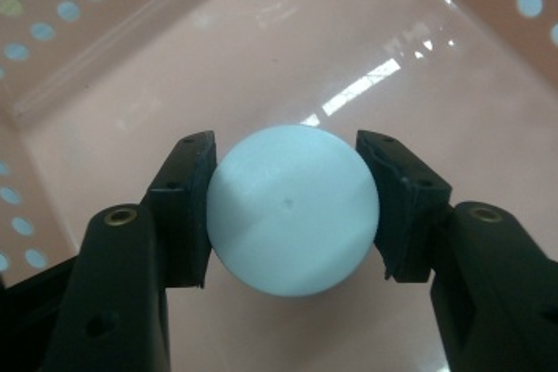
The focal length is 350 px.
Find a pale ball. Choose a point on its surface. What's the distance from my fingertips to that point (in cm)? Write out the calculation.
Where the fingertips would meet: at (282, 166), depth ≈ 10.8 cm
Pale ball: at (291, 209), depth ≈ 7.5 cm
Forward = object depth − fingertip depth = 7.5 − 10.8 = -3.3 cm
Right of the fingertips ≈ 0.0 cm
Down from the fingertips ≈ 1.1 cm
Distance = √(forward² + right² + down²) = √((-3.3)² + 0.0² + 1.1²) = 3.5 cm
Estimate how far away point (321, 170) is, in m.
0.076
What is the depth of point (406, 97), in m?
0.137
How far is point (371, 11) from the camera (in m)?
0.147
